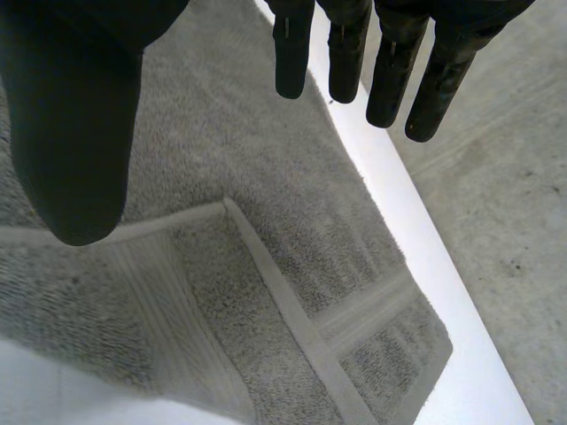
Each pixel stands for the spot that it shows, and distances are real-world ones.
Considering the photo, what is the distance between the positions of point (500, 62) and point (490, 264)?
31.7 centimetres

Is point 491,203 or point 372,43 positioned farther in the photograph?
point 372,43

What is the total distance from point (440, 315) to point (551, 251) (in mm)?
197

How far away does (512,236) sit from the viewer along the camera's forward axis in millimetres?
503

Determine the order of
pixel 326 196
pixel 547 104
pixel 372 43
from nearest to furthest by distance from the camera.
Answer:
1. pixel 326 196
2. pixel 547 104
3. pixel 372 43

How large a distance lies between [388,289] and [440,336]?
0.097m

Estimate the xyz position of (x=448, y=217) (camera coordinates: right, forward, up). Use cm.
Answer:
(27.6, 57.0, -1.3)

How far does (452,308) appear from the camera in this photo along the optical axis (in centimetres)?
45.0

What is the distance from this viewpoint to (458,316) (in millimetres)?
451

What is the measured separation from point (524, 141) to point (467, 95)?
4.79 inches

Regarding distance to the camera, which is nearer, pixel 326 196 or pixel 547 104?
pixel 326 196

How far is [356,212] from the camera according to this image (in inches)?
15.31

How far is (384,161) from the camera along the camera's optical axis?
1.831 feet

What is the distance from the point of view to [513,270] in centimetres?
49.6

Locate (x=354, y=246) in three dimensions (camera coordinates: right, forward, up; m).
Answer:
(0.074, 0.349, -0.037)

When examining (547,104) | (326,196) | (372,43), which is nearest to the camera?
(326,196)

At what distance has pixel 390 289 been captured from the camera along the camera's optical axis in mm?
355

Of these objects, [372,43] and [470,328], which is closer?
[470,328]

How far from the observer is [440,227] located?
1.890 feet

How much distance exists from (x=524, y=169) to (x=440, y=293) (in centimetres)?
22.9

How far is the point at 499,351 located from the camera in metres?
0.492

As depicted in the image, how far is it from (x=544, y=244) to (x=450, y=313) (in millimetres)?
174

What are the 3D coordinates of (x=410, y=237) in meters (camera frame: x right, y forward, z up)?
(0.175, 0.468, -0.038)
